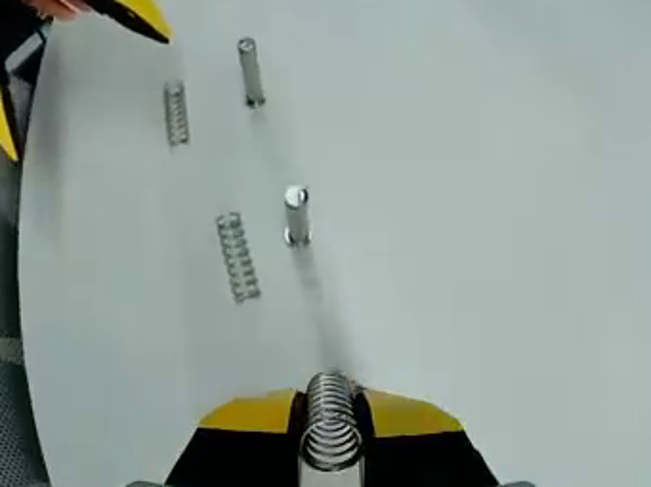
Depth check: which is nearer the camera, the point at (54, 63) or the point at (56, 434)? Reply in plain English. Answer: The point at (56, 434) is closest.
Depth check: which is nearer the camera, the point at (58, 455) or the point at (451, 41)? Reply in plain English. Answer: The point at (58, 455) is closest.
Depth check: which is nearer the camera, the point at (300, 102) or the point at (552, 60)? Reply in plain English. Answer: The point at (300, 102) is closest.
